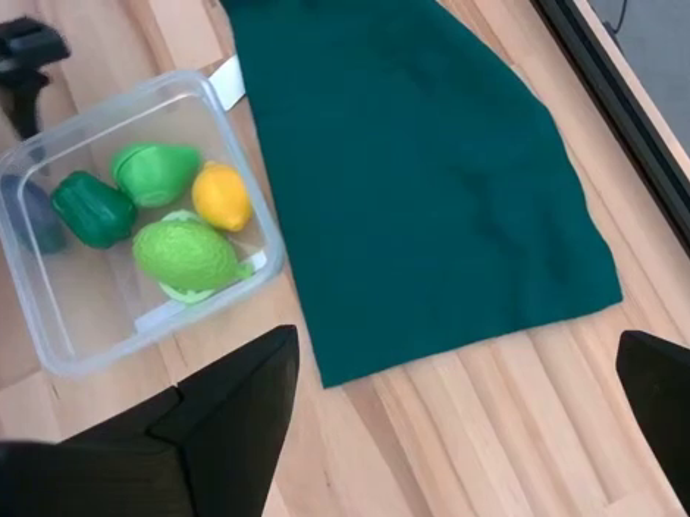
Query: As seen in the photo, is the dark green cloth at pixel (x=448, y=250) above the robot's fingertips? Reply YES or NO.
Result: YES
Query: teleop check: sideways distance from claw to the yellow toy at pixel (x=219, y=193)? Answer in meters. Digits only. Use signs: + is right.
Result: -0.147
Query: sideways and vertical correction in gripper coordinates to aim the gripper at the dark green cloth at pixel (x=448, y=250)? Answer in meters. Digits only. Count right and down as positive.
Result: (0.018, 0.059)
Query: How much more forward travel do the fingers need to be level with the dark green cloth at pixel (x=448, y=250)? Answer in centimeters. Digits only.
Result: 24.6
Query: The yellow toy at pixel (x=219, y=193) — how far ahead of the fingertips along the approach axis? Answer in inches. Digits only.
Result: 9.5
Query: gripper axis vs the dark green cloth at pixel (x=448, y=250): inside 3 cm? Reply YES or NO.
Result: NO
